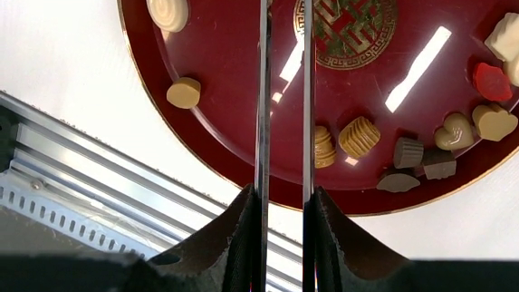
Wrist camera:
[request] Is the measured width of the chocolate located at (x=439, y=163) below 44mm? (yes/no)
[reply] yes
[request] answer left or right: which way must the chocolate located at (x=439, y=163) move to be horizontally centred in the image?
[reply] left
